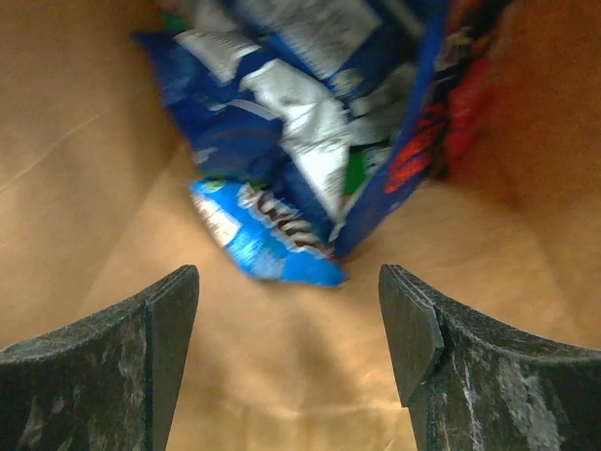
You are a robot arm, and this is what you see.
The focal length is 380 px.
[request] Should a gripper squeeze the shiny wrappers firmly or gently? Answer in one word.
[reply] Gently
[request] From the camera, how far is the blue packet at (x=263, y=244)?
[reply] around 9 inches
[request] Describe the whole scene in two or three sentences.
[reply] Two dark, textured gripper fingers reach in from the bottom corners towards a cluster of shiny wrappers. The wrappers are mostly blue and silver, with touches of red and green. They lie against brown, paper-like surfaces, and the picture is somewhat blurry.
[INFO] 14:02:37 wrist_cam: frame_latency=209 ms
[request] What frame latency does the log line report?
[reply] The log line reports a frame latency of 209 ms.
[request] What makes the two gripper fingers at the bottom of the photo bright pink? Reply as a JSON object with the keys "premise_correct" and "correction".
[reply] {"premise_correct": false, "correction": "The gripper fingers are dark grey or black, not bright pink."}
